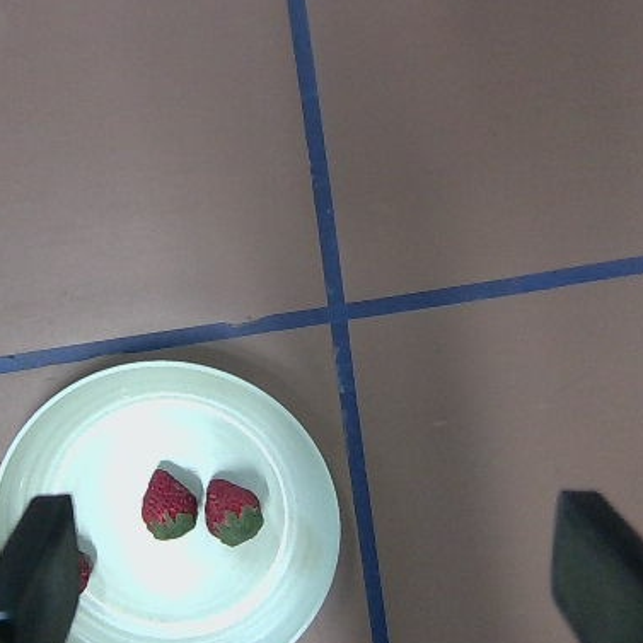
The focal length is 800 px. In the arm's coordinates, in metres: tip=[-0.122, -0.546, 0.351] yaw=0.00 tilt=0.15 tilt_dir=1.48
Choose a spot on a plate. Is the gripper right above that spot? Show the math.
Plate: pixel (183, 616)
Where the gripper would land: (279, 352)
Gap right in the image ≈ -0.065 m
Gap up in the image ≈ -0.172 m
Image right, in the arm's axes = (cos(yaw), sin(yaw)) = (cos(0.00), sin(0.00)) = (1.000, 0.000)
Image up, in the arm's axes = (-sin(yaw), cos(yaw)) = (0.000, 1.000)
Move = gap right × image right + gap up × image up = -0.065 × (1.000, 0.000) + (-0.172) × (0.000, 1.000) = (-0.065, -0.172) m
New position = tip + move = (-0.122, -0.546) + (-0.065, -0.172) = (-0.187, -0.718) m
Distance to move = √((-0.065)² + (-0.172)²) = 0.184 m
Lined up (within 0.02 m)? 0.184 ≥ 0.02, so no
